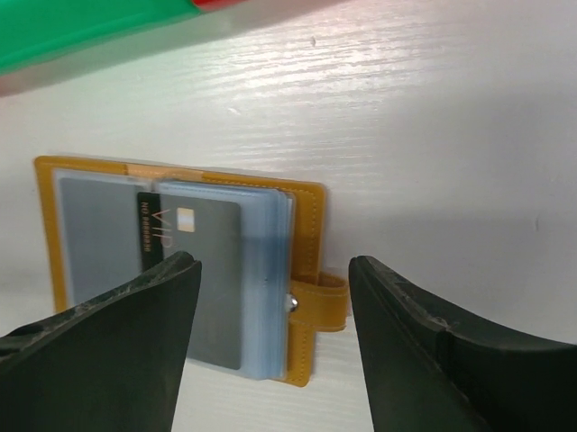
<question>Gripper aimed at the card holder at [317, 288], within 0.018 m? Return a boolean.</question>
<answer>false</answer>
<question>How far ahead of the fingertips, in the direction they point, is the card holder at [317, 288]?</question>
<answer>0.5 cm</answer>
